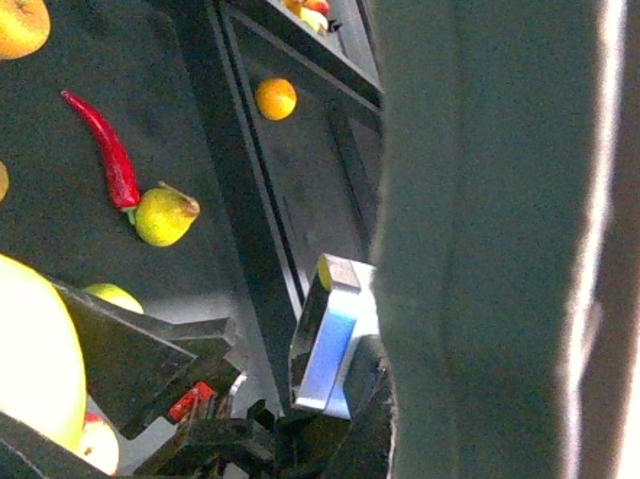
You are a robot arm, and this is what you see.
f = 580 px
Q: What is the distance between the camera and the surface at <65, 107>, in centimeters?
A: 68.8 centimeters
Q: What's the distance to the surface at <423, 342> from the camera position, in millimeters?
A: 61 millimeters
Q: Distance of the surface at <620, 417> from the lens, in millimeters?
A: 62 millimeters
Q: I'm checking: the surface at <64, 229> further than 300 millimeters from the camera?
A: Yes
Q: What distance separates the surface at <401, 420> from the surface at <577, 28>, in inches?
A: 1.8 inches
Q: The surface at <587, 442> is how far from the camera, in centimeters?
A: 6.1 centimeters
